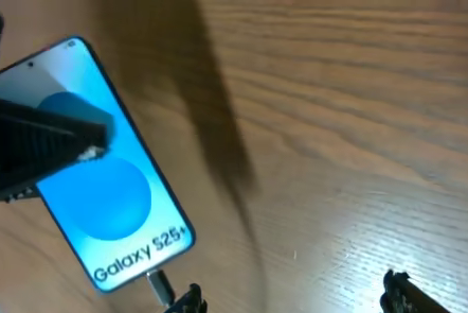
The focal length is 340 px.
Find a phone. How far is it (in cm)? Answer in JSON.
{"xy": [109, 197], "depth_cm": 22.5}
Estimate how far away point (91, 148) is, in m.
0.216
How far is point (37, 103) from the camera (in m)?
0.220
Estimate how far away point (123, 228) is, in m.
0.228
